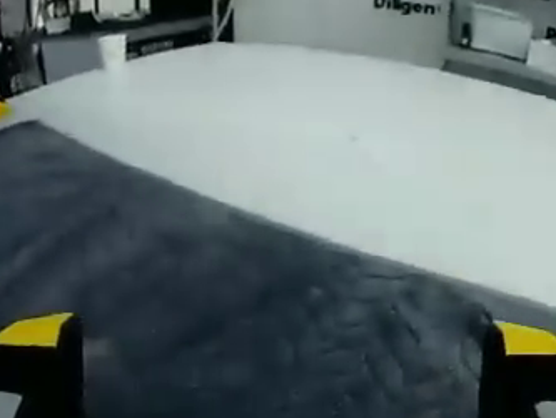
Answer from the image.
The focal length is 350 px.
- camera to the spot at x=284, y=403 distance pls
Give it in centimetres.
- The spot at x=284, y=403 sits about 14.3 cm away.
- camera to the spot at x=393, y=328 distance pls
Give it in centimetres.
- The spot at x=393, y=328 sits about 17.8 cm away.
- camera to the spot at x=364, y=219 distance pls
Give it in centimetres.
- The spot at x=364, y=219 sits about 26.8 cm away.
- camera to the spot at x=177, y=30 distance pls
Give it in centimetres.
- The spot at x=177, y=30 sits about 239.8 cm away.
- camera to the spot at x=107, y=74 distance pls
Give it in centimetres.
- The spot at x=107, y=74 sits about 71.4 cm away.
